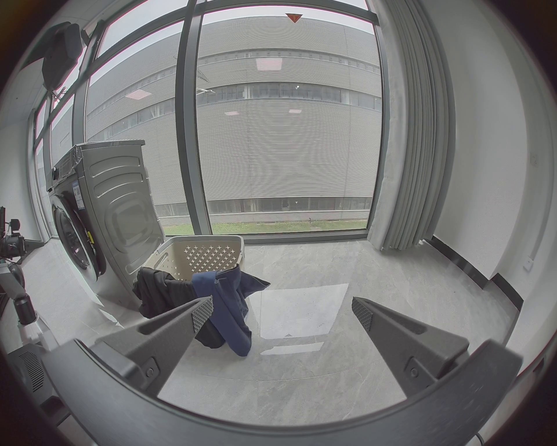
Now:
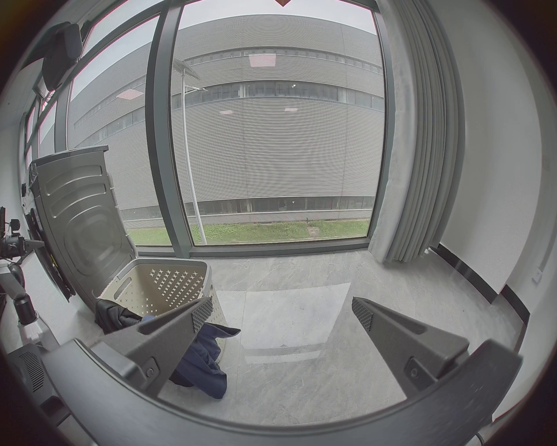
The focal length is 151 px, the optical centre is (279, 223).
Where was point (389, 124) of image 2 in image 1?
[385, 129]
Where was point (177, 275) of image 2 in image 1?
[211, 249]
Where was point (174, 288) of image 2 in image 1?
[205, 263]
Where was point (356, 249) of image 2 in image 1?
[356, 239]
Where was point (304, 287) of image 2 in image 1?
[312, 267]
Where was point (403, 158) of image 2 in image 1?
[395, 159]
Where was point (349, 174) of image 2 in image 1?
[350, 172]
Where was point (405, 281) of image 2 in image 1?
[400, 265]
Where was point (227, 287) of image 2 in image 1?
[246, 267]
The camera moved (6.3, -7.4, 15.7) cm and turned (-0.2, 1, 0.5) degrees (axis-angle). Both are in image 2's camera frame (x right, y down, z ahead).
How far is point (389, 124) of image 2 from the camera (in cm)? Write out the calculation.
Match in image 1: (385, 129)
Lens distortion: too large to triangulate
Estimated depth ≈ 75.7 cm
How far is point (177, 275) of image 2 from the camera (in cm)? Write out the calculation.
Match in image 1: (211, 249)
Lens distortion: too large to triangulate
Estimated depth ≈ 49.1 cm
